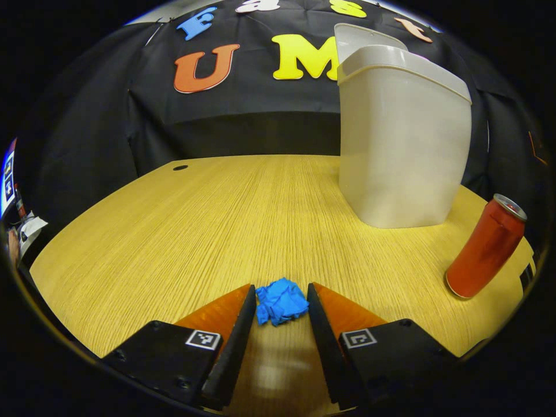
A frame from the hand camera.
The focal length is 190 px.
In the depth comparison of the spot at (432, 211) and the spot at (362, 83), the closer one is the spot at (362, 83).
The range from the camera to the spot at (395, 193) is 7.6 in.
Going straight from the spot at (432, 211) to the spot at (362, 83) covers 8.6 in.
